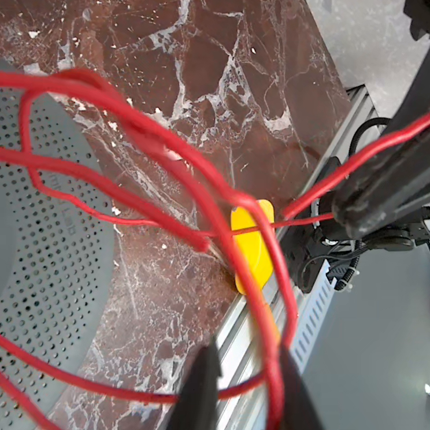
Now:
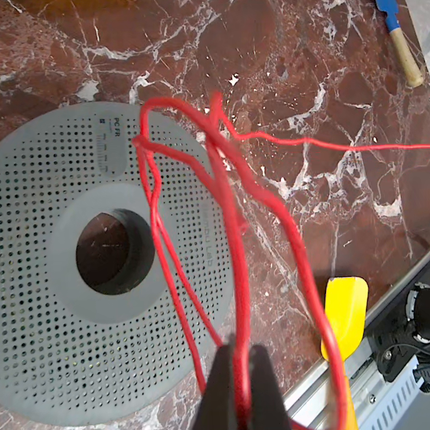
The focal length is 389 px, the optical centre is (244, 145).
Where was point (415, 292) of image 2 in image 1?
[317, 200]
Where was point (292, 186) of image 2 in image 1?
[170, 116]
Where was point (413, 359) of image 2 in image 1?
[324, 263]
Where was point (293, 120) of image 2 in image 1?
[157, 37]
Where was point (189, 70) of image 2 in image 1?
out of view
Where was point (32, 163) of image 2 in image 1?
out of view
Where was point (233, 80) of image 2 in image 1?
out of view
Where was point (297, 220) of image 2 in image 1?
[184, 154]
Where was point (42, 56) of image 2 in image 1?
out of view
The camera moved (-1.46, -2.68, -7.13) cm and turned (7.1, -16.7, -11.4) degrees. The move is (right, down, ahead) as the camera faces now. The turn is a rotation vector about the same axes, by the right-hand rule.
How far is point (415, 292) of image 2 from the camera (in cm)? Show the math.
In image 1: (317, 200)
Lens distortion: small, but non-square pixels can throw off triangulation
Depth by eye ≈ 52.5 cm
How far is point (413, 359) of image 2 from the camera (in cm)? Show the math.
In image 1: (324, 263)
Lens distortion: small, but non-square pixels can throw off triangulation
Depth by eye ≈ 52.5 cm
